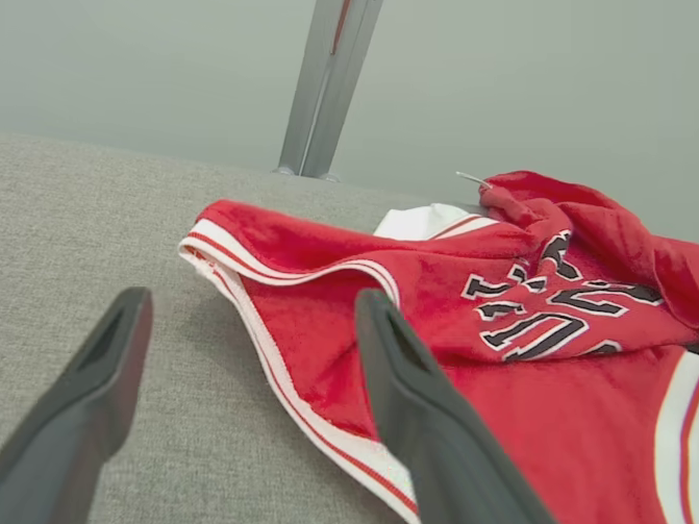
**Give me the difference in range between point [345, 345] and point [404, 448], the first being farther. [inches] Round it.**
approximately 5 inches

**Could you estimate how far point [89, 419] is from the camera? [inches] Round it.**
approximately 3 inches

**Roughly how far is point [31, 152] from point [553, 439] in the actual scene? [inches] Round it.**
approximately 14 inches

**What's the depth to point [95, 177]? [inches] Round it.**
approximately 12 inches

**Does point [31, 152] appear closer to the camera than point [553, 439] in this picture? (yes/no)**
no

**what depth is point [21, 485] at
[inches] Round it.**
approximately 2 inches

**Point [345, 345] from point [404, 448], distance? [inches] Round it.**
approximately 5 inches

